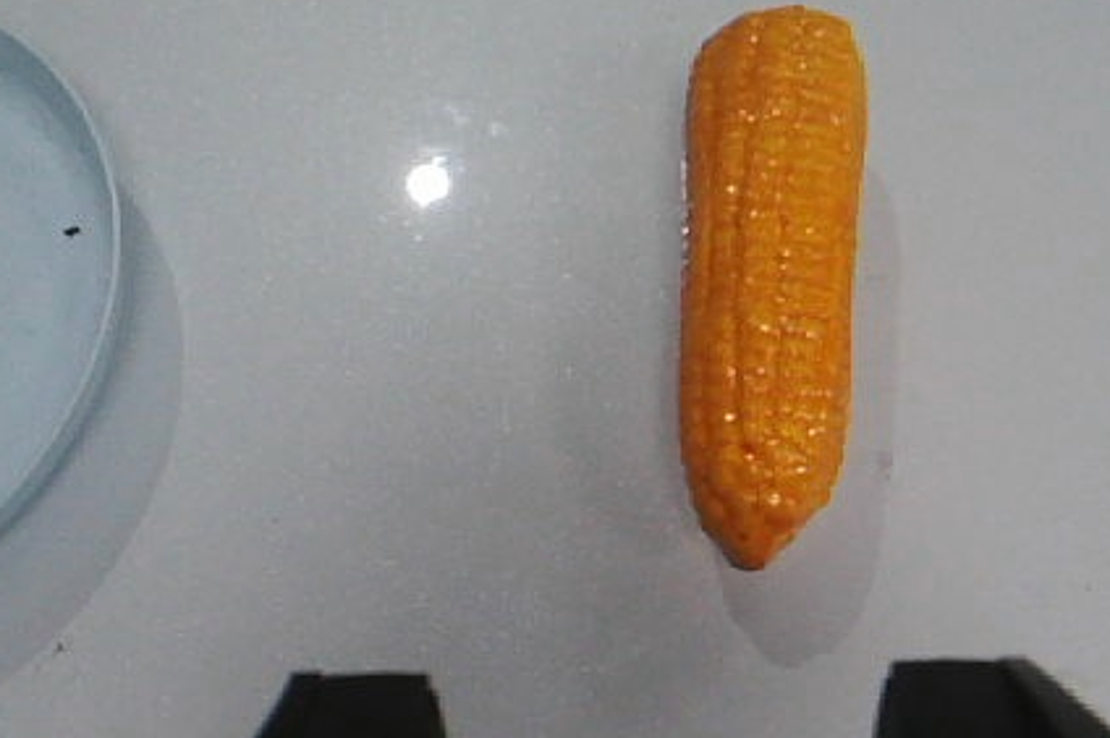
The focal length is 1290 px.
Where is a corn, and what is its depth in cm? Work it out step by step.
Position in the image: (776, 119)
Edges: (763, 564), (779, 9)
Size in the image = sqrt((779 - 763)**2 + (564 - 9)**2) = 555 px
Physical size ~ 13.1 cm
Distance = focal length * physical size / size in the image = 1290 * 13.1 / 555 = 30.4 cm
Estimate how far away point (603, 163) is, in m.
0.34
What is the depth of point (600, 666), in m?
0.30
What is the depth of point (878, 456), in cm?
31.1
